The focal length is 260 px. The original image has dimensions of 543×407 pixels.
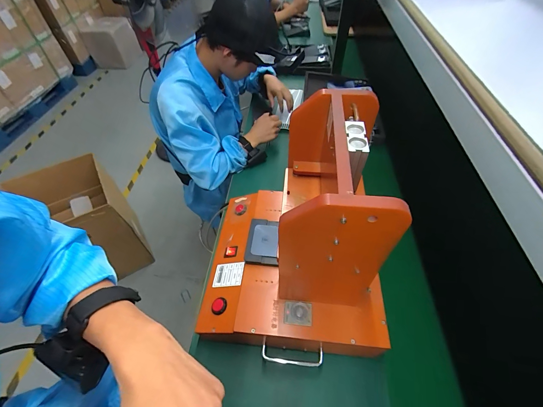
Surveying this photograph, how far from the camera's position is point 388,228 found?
0.282m

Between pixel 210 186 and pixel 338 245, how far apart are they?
1.852ft

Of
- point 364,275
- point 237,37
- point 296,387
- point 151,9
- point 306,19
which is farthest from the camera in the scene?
point 306,19

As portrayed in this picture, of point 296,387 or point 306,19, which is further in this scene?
point 306,19

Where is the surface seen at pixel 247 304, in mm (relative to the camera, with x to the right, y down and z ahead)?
(-43, 186, 481)

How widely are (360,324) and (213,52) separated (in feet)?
2.550

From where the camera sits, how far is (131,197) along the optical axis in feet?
6.108

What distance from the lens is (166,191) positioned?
6.303 feet

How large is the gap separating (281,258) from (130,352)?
207mm

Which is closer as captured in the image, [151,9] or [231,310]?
[231,310]

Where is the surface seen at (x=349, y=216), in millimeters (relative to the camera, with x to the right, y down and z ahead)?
(82, 14, 275)

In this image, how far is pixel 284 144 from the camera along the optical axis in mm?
941

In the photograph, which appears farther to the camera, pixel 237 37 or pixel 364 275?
pixel 237 37

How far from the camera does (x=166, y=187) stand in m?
1.934

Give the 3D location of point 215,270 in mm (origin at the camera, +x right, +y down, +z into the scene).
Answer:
(-120, 144, 562)

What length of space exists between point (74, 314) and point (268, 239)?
348mm

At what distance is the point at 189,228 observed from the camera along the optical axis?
176.9 centimetres

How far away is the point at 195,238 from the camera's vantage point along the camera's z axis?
66.23 inches

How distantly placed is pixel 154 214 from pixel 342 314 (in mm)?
1649

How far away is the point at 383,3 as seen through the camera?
0.583m

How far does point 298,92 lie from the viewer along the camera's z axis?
119.9 cm

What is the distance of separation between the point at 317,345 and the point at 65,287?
0.399 m

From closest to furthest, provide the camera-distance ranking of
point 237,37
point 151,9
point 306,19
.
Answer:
point 237,37 → point 151,9 → point 306,19
